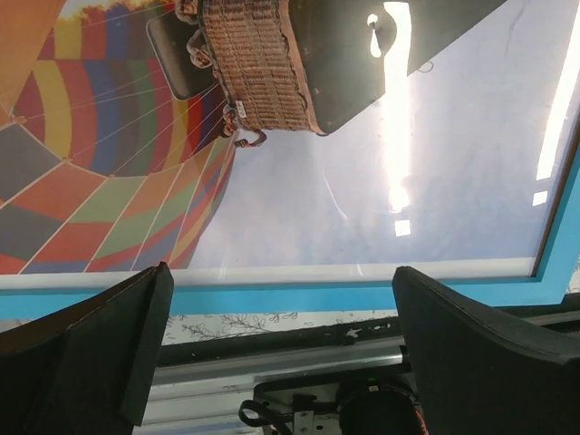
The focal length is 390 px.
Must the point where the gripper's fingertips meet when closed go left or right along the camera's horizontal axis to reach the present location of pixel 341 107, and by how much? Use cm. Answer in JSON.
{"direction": "right", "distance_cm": 3.2}

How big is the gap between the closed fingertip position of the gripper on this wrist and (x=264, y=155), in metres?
0.11

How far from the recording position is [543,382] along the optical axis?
0.204ft

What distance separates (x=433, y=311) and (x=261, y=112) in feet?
0.51

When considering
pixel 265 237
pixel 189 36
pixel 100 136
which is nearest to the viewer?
pixel 189 36

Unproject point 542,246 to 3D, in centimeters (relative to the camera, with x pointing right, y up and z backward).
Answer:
(17.3, -2.0, -26.6)

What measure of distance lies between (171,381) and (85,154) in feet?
0.65

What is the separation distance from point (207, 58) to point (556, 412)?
0.21 m

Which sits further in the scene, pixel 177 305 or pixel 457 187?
pixel 177 305

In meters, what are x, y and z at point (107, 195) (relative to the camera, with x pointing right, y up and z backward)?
(-0.117, 0.014, -0.249)

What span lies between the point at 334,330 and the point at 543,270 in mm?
155

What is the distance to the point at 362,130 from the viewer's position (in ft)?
0.76

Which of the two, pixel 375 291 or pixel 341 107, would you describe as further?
pixel 375 291

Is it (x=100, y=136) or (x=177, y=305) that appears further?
(x=177, y=305)

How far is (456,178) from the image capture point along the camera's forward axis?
0.811 feet

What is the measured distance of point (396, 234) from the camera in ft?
0.87

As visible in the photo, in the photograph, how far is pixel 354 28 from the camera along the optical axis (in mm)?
208

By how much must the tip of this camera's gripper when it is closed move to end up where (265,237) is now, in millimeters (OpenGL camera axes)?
(-13, 6, -116)

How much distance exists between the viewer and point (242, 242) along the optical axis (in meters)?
0.27

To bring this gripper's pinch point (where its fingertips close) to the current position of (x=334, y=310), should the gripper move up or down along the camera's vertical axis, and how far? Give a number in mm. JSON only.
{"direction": "down", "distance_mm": 47}

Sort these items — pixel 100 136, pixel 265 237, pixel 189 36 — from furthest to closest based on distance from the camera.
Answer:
1. pixel 265 237
2. pixel 100 136
3. pixel 189 36

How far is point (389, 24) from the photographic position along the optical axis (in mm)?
207

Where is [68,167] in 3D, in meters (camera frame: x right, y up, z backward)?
(-0.137, 0.031, -0.239)

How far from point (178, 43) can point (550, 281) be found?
11.14 inches

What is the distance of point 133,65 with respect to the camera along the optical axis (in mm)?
214

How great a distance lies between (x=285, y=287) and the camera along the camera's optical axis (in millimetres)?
271

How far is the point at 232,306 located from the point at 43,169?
15.0 centimetres
